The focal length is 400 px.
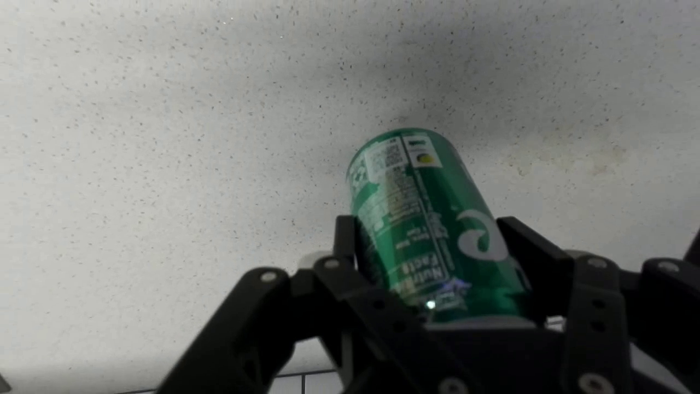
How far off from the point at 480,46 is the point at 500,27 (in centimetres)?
2.2

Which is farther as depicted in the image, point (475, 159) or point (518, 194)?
point (518, 194)

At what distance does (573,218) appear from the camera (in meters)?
0.48

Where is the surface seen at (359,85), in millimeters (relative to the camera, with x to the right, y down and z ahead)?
(5, -98, 367)

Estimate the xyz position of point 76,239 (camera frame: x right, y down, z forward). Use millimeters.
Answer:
(-297, 51, 429)

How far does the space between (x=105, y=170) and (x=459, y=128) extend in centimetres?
35.1

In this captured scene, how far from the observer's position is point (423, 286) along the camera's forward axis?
4.80 inches

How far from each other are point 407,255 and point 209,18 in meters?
0.29

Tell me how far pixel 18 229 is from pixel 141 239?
4.69 inches

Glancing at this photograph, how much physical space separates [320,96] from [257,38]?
0.237ft

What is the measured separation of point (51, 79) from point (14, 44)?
3.3 cm

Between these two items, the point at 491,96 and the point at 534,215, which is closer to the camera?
the point at 491,96

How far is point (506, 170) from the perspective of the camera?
434mm

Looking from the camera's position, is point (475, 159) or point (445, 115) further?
point (475, 159)

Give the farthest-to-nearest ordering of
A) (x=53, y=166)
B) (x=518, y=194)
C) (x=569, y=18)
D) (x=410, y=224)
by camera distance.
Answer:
(x=518, y=194) > (x=53, y=166) > (x=569, y=18) > (x=410, y=224)

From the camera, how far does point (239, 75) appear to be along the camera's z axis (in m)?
0.35

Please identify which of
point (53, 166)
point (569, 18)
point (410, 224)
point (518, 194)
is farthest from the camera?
point (518, 194)

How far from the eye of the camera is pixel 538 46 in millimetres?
364

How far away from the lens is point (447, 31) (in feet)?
1.14

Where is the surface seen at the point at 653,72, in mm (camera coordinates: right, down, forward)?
(291, -117, 388)

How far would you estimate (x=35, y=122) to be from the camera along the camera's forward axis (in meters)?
0.36

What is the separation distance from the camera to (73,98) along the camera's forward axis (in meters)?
0.35

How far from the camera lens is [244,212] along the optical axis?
43.1cm
